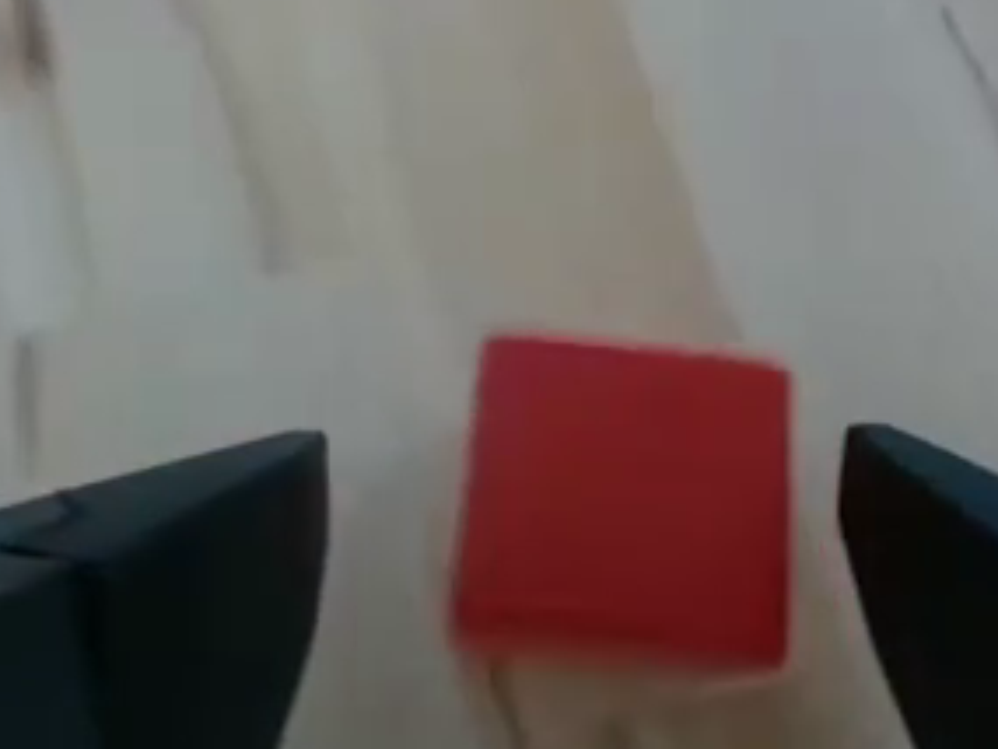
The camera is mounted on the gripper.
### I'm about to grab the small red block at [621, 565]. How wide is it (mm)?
30 mm or so.

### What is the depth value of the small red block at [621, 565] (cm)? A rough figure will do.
The camera is 11 cm from the small red block at [621, 565].

